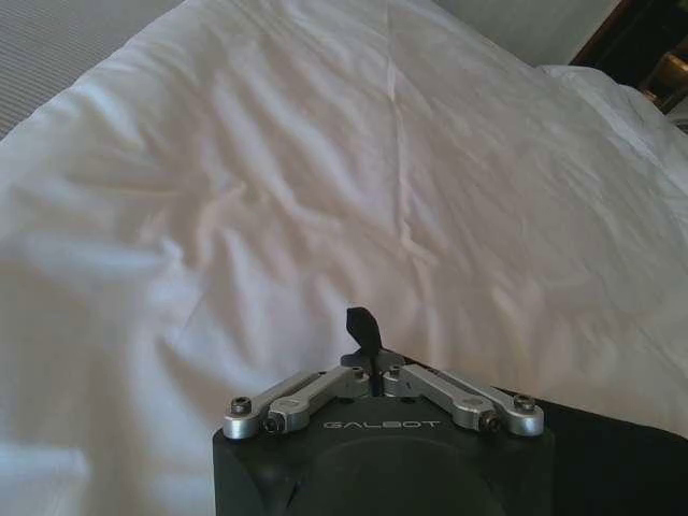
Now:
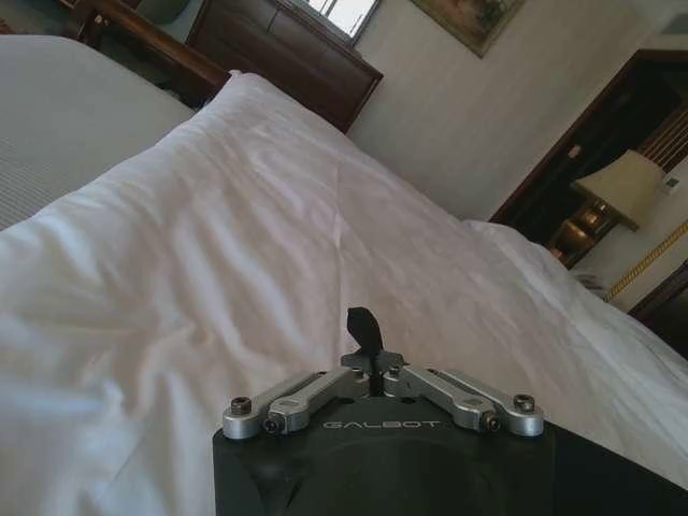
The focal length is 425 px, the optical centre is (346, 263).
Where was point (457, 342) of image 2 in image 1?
[530, 195]
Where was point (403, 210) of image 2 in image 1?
[466, 55]
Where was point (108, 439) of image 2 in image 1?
[174, 291]
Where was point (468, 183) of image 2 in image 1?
[542, 22]
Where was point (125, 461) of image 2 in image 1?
[194, 310]
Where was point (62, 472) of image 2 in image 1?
[138, 319]
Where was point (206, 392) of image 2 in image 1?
[265, 247]
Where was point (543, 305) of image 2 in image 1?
[630, 155]
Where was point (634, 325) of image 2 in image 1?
out of view
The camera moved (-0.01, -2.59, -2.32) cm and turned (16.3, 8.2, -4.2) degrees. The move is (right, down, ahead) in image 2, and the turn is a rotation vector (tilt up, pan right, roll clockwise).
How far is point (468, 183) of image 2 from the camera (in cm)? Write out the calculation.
Match in image 1: (542, 22)
Lens distortion: small
Corrected for the turn = (542, 22) rotated by (-16.3, -8.2, 4.2) degrees = (467, 181)
Disparity in y = 181 − 183 = -2 px, too small to triangulate
Depth by eye ≈ 357.2 cm
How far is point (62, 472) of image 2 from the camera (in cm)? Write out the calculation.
Match in image 1: (138, 319)
Lens distortion: small
Corrected for the turn = (138, 319) rotated by (-16.3, -8.2, 4.2) degrees = (25, 441)
Disparity in x = 25 − 62 = -37 px
Pixels from centre = 25 − 346 = -321 px
Depth = (focal length × move right − pixels from centre × move ahead) ÷ disparity = (425 × (-0.01) − (-321) × (-2.32)) ÷ (-37) = (-4.25 − 744.72) ÷ (-37) = -748.97 ÷ (-37) = 20.2 cm
